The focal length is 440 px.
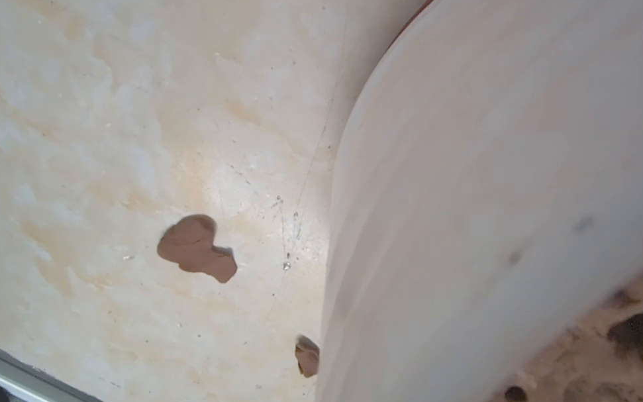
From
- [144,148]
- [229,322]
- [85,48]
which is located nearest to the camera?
[85,48]

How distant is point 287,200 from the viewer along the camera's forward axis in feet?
0.75

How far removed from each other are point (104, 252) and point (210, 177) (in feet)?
0.26

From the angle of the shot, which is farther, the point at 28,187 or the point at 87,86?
the point at 28,187

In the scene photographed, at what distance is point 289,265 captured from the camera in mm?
247

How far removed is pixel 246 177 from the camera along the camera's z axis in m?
0.22

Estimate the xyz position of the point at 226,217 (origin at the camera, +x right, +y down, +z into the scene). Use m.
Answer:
(-0.050, 0.008, 0.234)

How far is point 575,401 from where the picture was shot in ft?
0.38

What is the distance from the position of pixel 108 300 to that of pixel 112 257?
0.03 metres

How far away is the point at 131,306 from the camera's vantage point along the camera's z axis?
263 mm

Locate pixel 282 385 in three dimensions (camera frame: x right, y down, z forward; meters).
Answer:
(-0.025, 0.111, 0.291)

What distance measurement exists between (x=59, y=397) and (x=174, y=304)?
0.12 m

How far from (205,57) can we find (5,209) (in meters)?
0.14

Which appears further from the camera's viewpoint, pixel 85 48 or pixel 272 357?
pixel 272 357

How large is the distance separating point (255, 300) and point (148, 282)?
62 mm

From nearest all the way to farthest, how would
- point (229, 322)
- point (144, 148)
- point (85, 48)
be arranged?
point (85, 48) → point (144, 148) → point (229, 322)

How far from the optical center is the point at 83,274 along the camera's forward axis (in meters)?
0.25

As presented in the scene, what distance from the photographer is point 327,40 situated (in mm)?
192

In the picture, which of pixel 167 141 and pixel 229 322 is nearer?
pixel 167 141

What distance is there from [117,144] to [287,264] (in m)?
0.10

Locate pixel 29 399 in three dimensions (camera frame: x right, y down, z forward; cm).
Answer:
(-19.6, 12.4, 29.9)

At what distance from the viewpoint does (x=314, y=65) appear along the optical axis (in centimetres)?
19.7

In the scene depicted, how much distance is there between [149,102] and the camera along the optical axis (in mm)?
206
